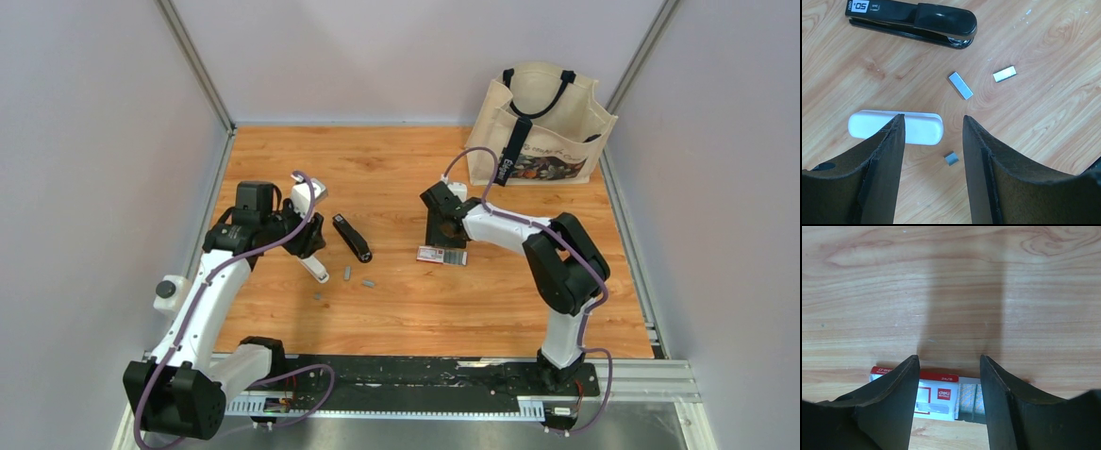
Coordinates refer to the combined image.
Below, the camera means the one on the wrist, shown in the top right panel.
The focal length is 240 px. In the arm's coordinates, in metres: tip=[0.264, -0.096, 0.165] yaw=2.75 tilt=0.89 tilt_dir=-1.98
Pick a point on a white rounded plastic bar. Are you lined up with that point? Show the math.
White rounded plastic bar: pixel (918, 129)
Where the gripper would land, going straight down: (930, 105)
Gap right in the picture ≈ -0.013 m
Gap up in the picture ≈ -0.023 m
Picture right, in the arm's axes = (cos(yaw), sin(yaw)) = (cos(2.75), sin(2.75)) = (-0.924, 0.382)
Picture up, in the arm's axes = (-sin(yaw), cos(yaw)) = (-0.382, -0.924)
Move = gap right · picture right + gap up · picture up = -0.013 · (-0.924, 0.382) + (-0.023) · (-0.382, -0.924) = (0.021, 0.016) m
Goal = tip + move = (0.264, -0.096) + (0.021, 0.016) = (0.285, -0.080) m
Distance to move = √(0.021² + 0.016²) = 0.026 m
Lined up (within 0.02 m)? 0.026 ≥ 0.02, so no
